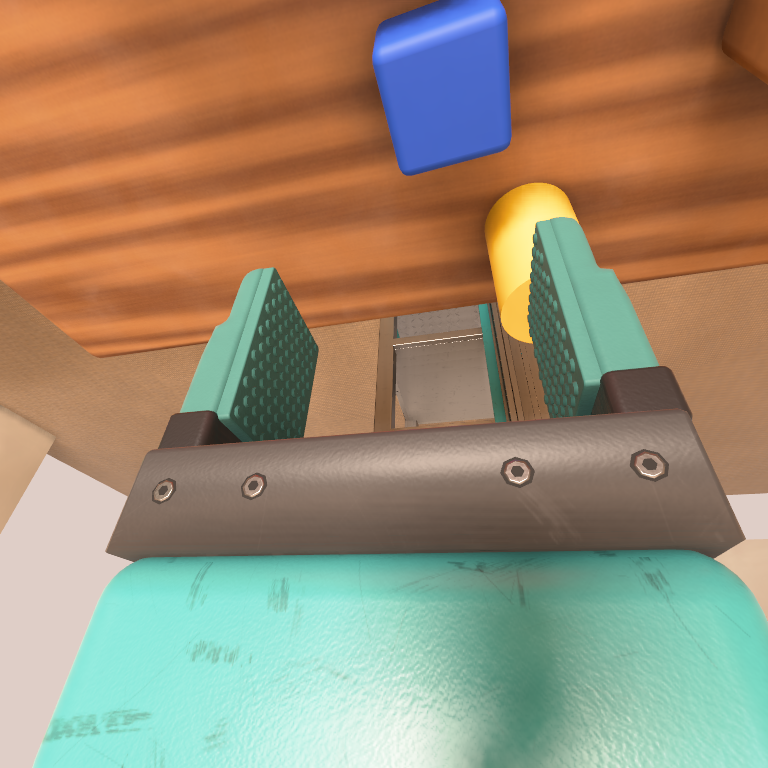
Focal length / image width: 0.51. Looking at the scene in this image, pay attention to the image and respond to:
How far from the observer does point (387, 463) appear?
0.067 metres

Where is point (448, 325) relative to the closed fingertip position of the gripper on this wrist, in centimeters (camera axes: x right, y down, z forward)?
(19.7, -15.8, 118.0)

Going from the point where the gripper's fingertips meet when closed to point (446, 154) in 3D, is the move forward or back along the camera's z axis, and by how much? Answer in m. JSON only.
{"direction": "forward", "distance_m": 0.086}

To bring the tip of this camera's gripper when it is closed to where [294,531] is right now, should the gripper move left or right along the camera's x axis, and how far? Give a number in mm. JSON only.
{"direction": "left", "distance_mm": 22}

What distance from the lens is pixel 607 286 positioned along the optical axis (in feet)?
0.285

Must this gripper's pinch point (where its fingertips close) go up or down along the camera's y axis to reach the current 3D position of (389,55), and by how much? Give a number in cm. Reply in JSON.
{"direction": "up", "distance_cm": 11.8}

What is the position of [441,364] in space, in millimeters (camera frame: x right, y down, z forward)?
(149, -51, 1070)

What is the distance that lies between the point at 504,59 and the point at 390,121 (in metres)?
0.056

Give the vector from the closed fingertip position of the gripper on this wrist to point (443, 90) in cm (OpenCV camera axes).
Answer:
(2.0, -10.9, 6.4)

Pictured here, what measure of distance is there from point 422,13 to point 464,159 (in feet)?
0.215

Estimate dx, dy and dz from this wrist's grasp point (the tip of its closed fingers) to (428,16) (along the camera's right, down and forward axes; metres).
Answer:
(0.013, -0.140, 0.060)

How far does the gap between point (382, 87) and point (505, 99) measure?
58 millimetres

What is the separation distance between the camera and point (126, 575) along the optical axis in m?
0.066

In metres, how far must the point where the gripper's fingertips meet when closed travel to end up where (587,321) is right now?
0.058

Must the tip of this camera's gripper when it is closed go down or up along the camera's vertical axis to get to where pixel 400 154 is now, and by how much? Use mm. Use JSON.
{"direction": "up", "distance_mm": 93}

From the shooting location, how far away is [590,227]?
11.80 inches

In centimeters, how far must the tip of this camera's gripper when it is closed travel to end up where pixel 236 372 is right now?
5.8

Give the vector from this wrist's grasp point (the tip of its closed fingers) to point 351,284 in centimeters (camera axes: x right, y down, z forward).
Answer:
(-3.5, -5.7, 22.2)

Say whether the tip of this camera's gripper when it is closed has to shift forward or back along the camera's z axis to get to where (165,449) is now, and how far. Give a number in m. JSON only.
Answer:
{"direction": "back", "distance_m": 0.048}

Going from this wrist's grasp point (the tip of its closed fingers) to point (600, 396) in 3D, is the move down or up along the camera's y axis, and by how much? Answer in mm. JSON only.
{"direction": "down", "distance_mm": 30}
